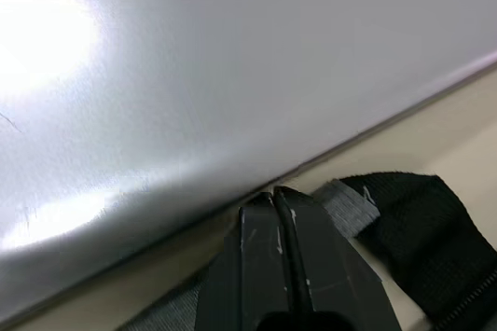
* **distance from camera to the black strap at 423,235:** 4.4 inches
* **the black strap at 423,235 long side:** 1.8 inches
